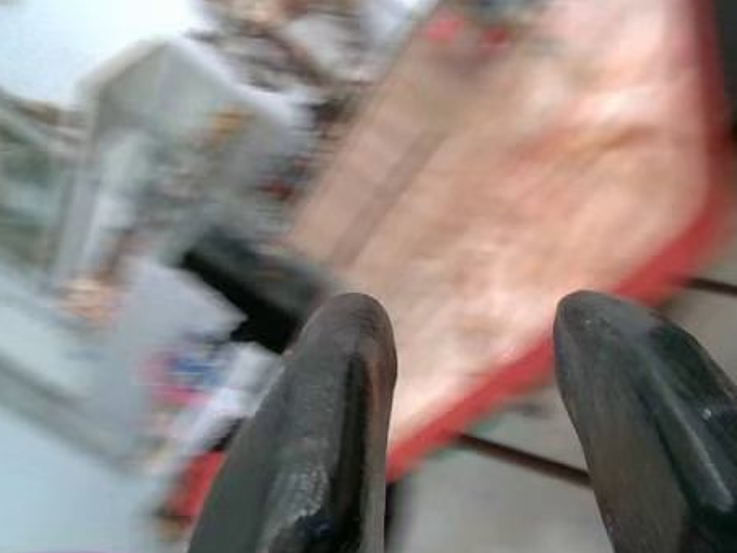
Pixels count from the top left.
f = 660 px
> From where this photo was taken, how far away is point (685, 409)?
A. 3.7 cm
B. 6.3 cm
B. 6.3 cm
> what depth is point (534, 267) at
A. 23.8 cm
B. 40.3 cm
B. 40.3 cm
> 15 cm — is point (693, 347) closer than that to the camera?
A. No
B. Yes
B. Yes
